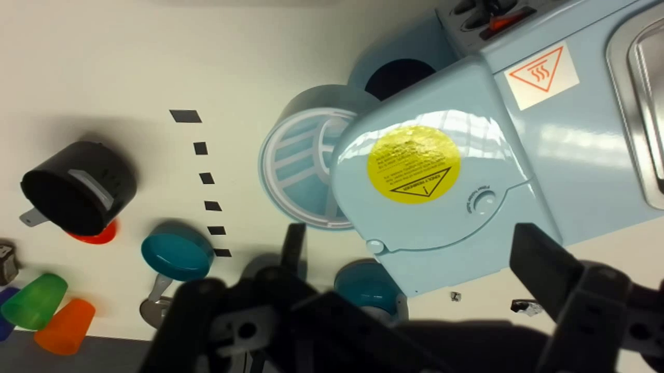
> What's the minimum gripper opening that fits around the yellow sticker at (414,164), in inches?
~2.5 inches
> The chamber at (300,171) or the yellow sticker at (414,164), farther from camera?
the chamber
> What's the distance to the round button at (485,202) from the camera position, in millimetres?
~277 millimetres
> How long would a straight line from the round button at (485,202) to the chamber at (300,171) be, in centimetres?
~15.2 centimetres
